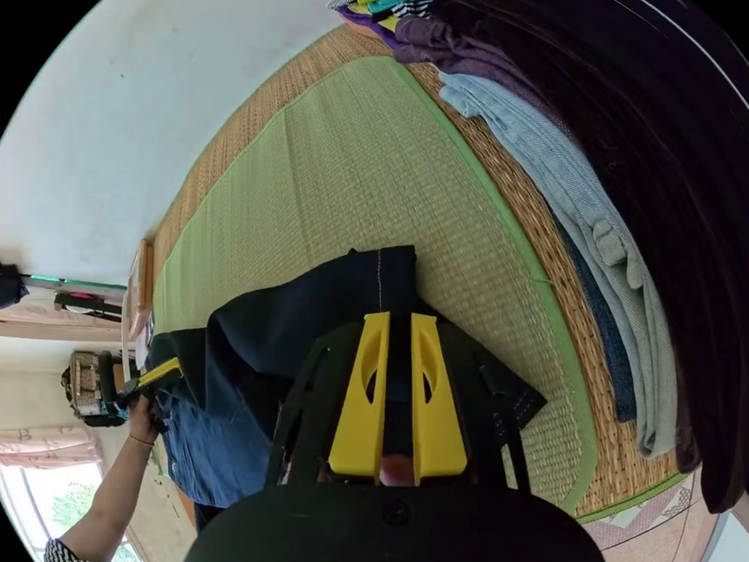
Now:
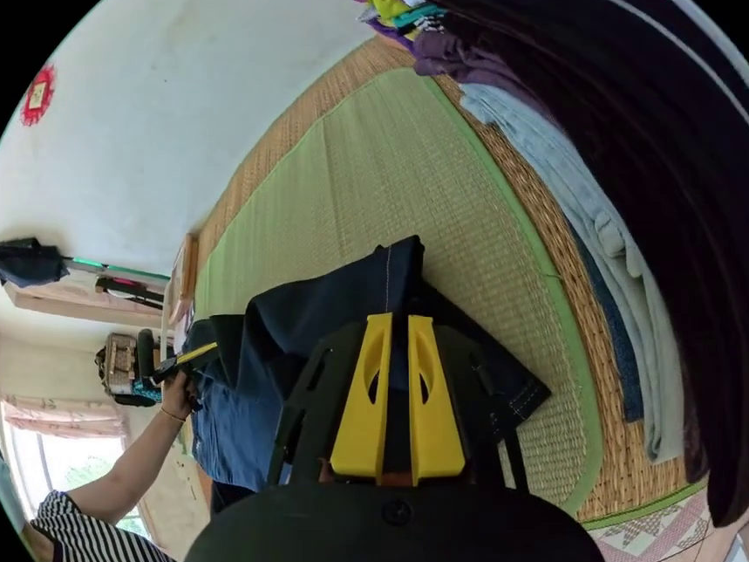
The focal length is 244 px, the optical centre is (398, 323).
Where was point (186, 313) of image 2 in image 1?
[145, 326]
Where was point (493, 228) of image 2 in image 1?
[477, 229]
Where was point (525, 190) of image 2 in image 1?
[511, 189]
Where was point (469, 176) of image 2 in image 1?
[449, 173]
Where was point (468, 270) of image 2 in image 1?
[453, 276]
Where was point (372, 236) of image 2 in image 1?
[343, 238]
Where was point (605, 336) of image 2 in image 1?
[595, 339]
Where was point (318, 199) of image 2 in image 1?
[280, 198]
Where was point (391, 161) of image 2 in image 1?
[360, 155]
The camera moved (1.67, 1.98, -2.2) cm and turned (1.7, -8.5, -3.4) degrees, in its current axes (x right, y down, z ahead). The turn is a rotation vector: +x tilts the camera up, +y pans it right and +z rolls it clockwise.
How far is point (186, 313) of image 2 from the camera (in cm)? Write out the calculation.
In image 1: (145, 326)
Lens distortion: too large to triangulate
Estimated depth ~ 94.7 cm
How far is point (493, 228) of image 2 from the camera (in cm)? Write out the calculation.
In image 1: (477, 229)
Lens distortion: too large to triangulate
Estimated depth ~ 23.3 cm
